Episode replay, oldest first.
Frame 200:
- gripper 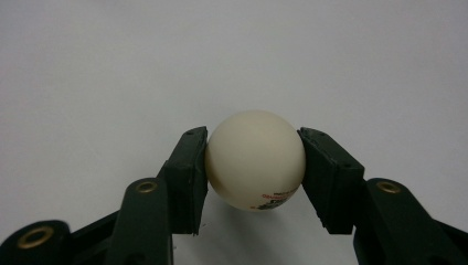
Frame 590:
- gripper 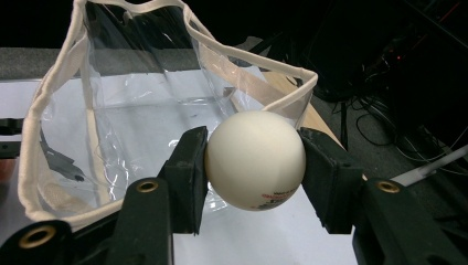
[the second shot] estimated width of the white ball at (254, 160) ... 1.4 in
